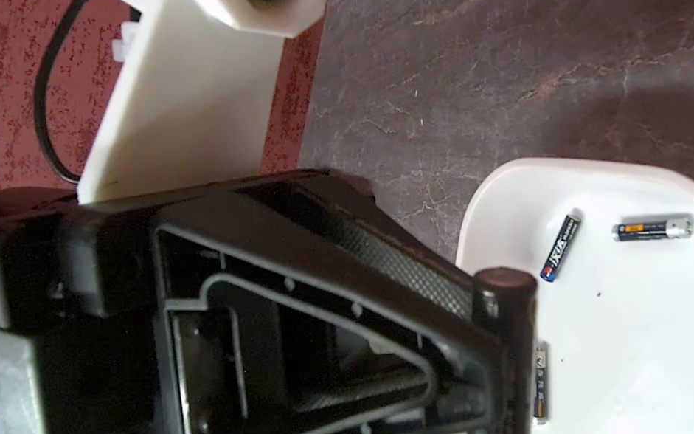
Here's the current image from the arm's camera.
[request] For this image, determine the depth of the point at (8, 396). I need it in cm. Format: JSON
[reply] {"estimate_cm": 12.2}
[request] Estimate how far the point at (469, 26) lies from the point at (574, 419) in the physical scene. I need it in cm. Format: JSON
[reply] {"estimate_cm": 28.9}
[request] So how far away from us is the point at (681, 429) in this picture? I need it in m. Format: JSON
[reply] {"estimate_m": 0.229}
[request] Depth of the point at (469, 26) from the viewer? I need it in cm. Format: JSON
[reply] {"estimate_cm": 39.8}
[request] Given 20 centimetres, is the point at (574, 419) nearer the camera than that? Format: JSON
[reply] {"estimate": false}
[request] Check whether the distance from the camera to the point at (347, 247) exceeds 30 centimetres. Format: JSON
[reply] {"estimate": false}
